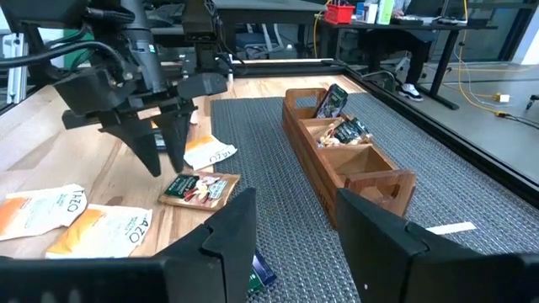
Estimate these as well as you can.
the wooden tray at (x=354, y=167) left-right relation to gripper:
right
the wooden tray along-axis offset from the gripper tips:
0.22 meters
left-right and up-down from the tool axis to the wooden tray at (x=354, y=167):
right by 0.09 meters, then down by 0.08 meters
